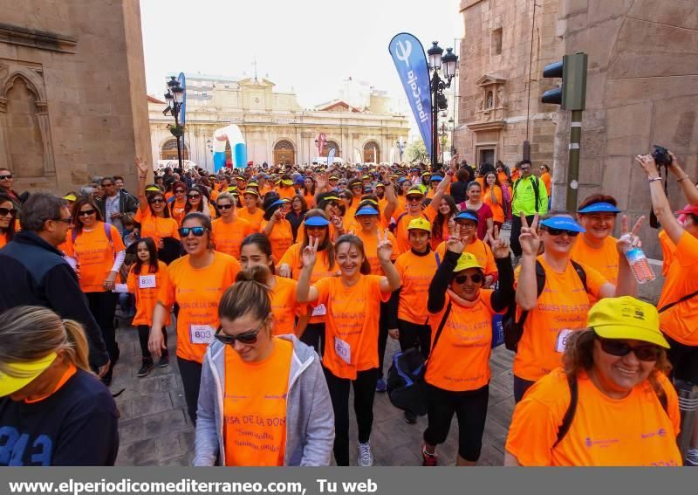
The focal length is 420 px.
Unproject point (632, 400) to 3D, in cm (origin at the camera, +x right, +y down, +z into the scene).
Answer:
(115, 62, 172)

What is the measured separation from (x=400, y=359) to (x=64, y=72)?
1141cm

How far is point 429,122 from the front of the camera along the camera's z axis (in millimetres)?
11477

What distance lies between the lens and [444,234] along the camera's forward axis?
5652 millimetres

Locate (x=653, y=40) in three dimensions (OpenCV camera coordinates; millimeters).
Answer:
(4135, -2804, 5750)

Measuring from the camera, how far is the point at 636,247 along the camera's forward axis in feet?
8.46

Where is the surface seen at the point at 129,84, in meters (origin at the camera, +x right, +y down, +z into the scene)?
(-5.73, -4.26, 11.07)

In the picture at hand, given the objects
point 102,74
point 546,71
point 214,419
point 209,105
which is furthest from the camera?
point 209,105

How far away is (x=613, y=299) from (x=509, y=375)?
3433 mm

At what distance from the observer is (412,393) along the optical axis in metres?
3.12

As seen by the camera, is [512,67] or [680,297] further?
[512,67]

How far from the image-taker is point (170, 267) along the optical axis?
3592 millimetres

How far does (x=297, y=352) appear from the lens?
7.04 ft

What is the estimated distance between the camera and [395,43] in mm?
11367

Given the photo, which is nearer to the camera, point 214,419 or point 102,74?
point 214,419

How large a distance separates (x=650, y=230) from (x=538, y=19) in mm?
15790

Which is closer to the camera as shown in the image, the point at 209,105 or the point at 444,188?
the point at 444,188

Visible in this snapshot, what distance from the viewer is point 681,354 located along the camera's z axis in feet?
10.1

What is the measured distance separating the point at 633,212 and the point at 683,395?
3.90 meters

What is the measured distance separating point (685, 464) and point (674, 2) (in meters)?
5.64

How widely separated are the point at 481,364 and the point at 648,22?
5.73m

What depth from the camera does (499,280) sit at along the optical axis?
2936 millimetres

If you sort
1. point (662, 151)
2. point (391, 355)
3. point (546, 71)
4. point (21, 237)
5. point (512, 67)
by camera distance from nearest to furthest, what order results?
point (21, 237)
point (662, 151)
point (546, 71)
point (391, 355)
point (512, 67)
